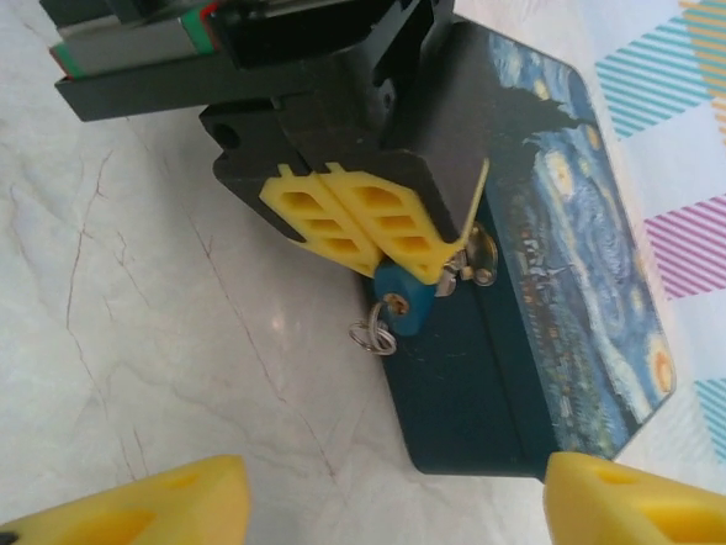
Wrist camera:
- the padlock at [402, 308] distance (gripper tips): 5.8 cm
